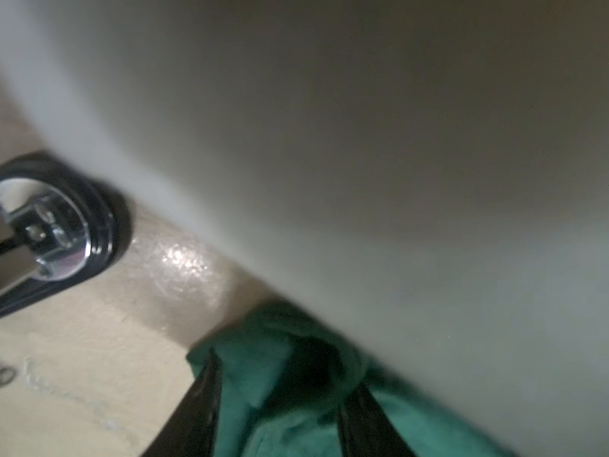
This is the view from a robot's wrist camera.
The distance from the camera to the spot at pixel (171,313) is 88 millimetres.
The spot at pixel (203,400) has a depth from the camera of 71 millimetres.
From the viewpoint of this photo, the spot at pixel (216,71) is 65 millimetres away.
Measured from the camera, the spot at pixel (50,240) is 63 millimetres away.
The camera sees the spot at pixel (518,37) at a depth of 72 millimetres.
